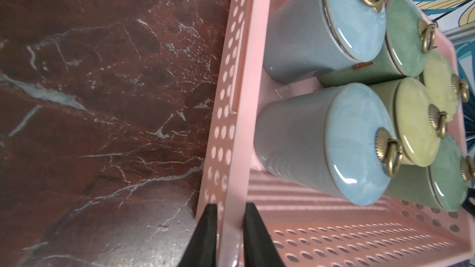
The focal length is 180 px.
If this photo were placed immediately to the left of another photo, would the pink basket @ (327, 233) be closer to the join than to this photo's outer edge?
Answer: yes
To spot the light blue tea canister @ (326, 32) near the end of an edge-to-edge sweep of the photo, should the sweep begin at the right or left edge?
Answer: left
